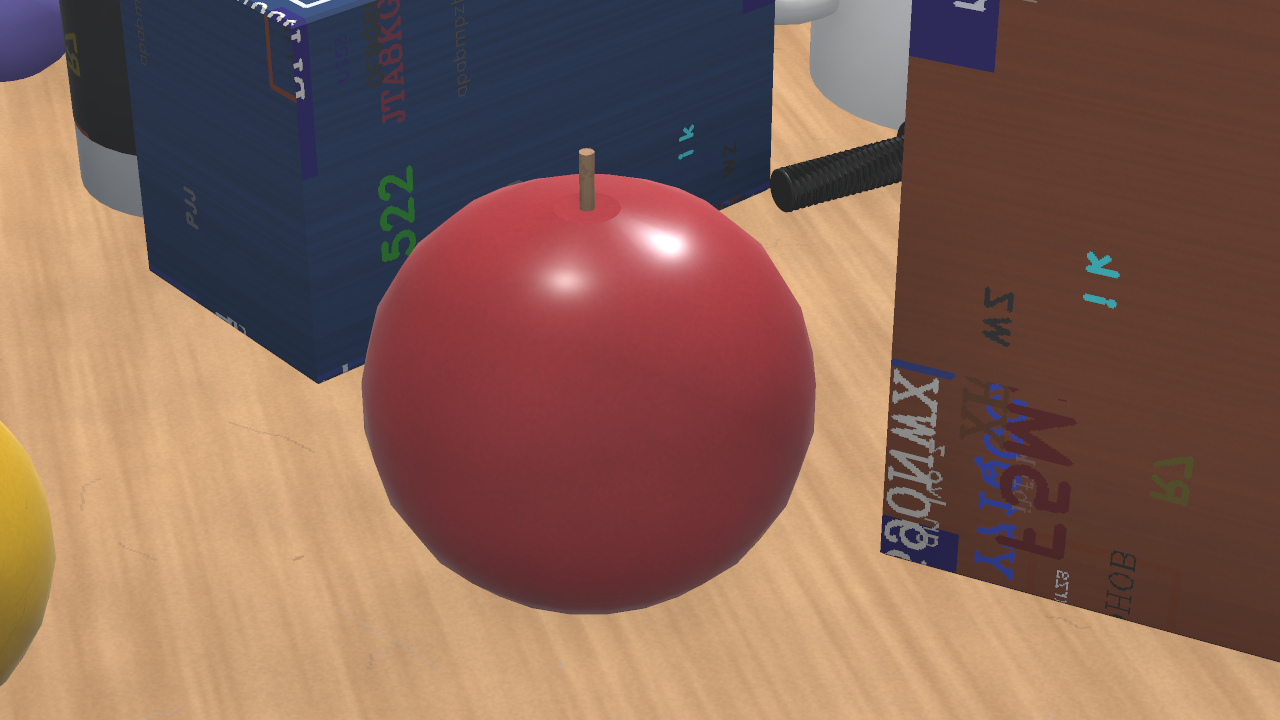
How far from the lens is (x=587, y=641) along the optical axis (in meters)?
0.450

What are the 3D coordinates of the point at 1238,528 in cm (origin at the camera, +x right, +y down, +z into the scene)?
(9.7, 2.7, 43.5)

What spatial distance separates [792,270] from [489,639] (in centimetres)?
13.8

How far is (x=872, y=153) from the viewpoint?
0.577 metres

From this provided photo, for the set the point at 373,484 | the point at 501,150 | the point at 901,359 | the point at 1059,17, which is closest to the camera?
the point at 1059,17

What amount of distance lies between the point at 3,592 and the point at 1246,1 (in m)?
0.206

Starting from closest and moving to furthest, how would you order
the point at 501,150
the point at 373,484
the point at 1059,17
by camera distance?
the point at 1059,17
the point at 373,484
the point at 501,150

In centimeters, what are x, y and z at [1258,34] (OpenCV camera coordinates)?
(9.1, -4.8, 39.3)

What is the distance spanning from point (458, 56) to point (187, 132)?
0.057m

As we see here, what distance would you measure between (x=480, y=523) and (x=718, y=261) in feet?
0.186

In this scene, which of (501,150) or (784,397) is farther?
(501,150)

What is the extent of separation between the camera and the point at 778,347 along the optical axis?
0.430 m

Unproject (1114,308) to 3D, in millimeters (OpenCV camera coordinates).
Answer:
(76, -8, 426)

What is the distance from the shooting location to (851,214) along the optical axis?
578 millimetres

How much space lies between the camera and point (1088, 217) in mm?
420

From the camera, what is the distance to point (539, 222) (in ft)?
1.410

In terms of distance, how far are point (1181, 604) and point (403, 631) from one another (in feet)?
0.430

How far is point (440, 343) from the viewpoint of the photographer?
422 mm

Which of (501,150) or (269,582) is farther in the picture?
(501,150)

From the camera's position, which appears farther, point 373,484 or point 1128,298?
point 373,484

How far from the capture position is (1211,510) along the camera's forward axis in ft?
1.429

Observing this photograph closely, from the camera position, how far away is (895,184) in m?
0.590

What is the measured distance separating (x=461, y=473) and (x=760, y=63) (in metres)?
0.177
